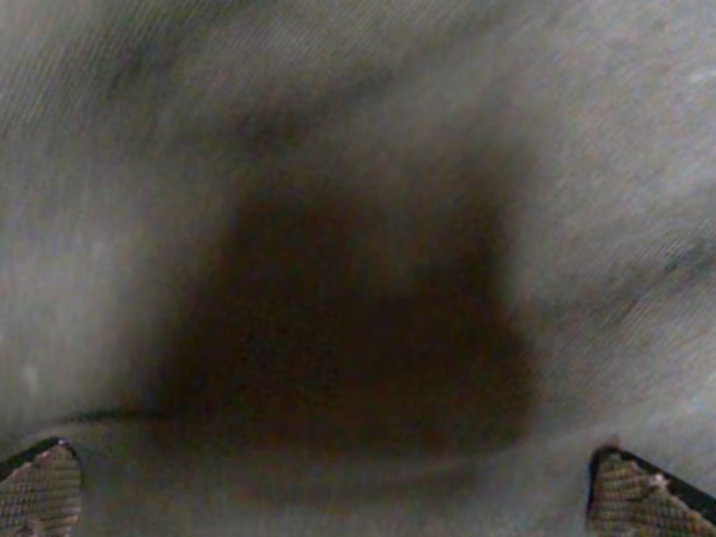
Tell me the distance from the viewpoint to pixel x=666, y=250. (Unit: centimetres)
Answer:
about 9.0 centimetres
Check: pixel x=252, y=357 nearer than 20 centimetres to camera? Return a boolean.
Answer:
true
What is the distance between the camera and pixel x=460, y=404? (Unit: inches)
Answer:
about 3.8 inches
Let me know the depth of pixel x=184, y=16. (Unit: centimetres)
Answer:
about 8.5 centimetres
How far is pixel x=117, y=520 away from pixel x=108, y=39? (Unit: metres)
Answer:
about 0.086 metres
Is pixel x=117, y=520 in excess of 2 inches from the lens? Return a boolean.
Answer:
true
